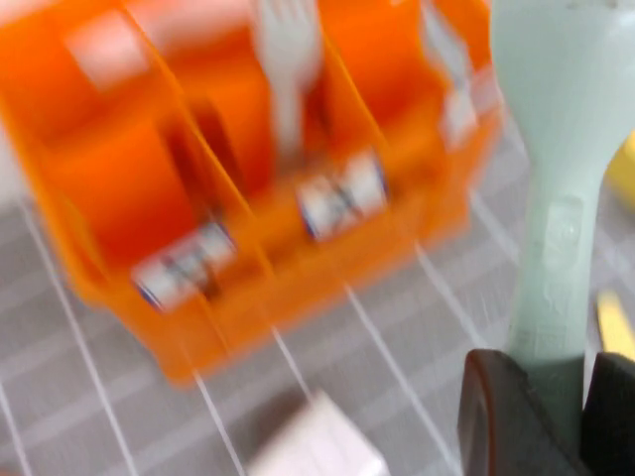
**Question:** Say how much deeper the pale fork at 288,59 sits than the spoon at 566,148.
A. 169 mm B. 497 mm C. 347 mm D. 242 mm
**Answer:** A

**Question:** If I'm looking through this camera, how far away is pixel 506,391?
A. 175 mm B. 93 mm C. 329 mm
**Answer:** B

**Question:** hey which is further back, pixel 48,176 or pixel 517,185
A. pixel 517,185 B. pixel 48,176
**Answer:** A

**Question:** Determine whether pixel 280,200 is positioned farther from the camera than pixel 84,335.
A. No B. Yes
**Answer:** A

